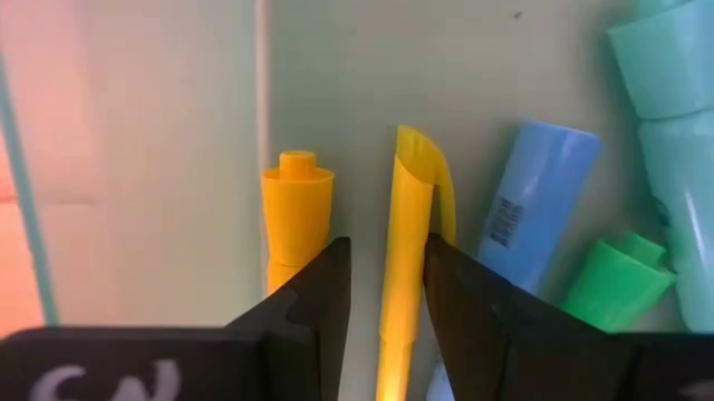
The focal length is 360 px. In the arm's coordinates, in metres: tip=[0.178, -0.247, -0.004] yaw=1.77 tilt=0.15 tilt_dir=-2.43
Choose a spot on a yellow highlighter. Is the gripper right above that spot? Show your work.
Yellow highlighter: pixel (407, 245)
Going straight down, the gripper lands at: (388, 259)
Offset right in the picture ≈ 0.005 m
Offset up in the picture ≈ 0.008 m
Picture right, in the arm's axes = (cos(yaw), sin(yaw)) = (cos(1.77), sin(1.77)) = (-0.198, 0.980)
Picture up, in the arm's axes = (-sin(yaw), cos(yaw)) = (-0.980, -0.198)
Move = offset right × picture right + offset up × picture up = 0.005 × (-0.198, 0.980) + 0.008 × (-0.980, -0.198) = (-0.009, 0.003) m
New position = tip + move = (0.178, -0.247) + (-0.009, 0.003) = (0.169, -0.244) m
Distance to move = √((-0.009)² + 0.003²) = 0.009 m
Lined up (within 0.02 m)? 0.009 < 0.02, so yes
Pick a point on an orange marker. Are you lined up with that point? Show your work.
Orange marker: pixel (297, 207)
Going straight down, the gripper lands at: (388, 259)
Offset right in the picture ≈ -0.023 m
Offset up in the picture ≈ 0.020 m
Picture right, in the arm's axes = (cos(yaw), sin(yaw)) = (cos(1.77), sin(1.77)) = (-0.198, 0.980)
Picture up, in the arm's axes = (-sin(yaw), cos(yaw)) = (-0.980, -0.198)
Move = offset right × picture right + offset up × picture up = -0.023 × (-0.198, 0.980) + 0.020 × (-0.980, -0.198) = (-0.015, -0.026) m
New position = tip + move = (0.178, -0.247) + (-0.015, -0.026) = (0.163, -0.273) m
Distance to move = √((-0.015)² + (-0.026)²) = 0.030 m
Lined up (within 0.02 m)? 0.030 ≥ 0.02, so no
